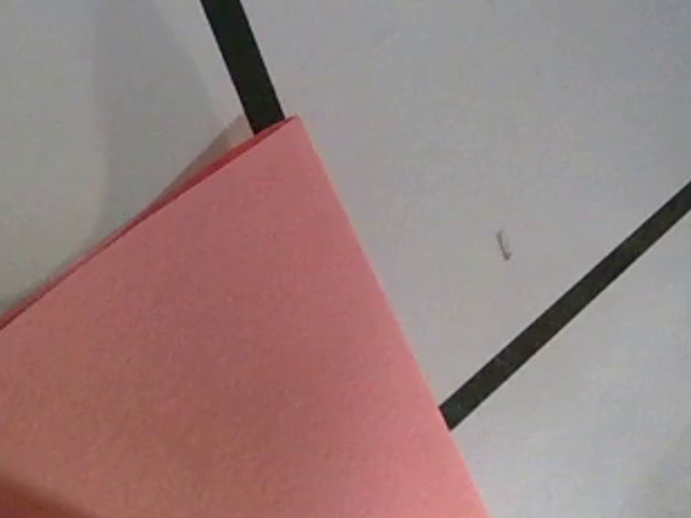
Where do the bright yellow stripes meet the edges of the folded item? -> The stripes that meet the edges of the folded item are black rather than bright yellow.
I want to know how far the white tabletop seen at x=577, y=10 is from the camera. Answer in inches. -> 4.4 inches
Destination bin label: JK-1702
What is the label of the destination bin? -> The destination bin is labelled JK-1702.
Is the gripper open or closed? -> No gripper fingers or jaws are discernible in the photo, so its state cannot be determined.
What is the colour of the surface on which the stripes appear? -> The surface is white or light grey.
